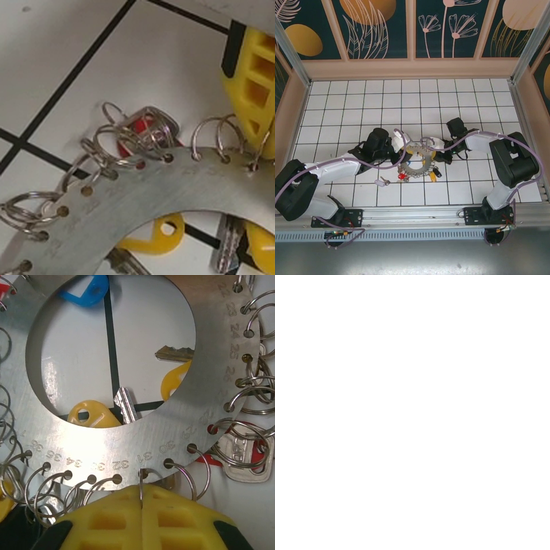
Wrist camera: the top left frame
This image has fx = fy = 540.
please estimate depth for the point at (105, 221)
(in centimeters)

~20.3 cm

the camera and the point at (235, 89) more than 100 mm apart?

yes

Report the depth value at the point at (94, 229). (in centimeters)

~20.2 cm

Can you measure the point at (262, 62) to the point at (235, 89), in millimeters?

~14 mm

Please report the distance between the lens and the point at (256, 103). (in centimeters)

~20.1 cm

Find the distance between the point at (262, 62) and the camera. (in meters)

~0.194 m

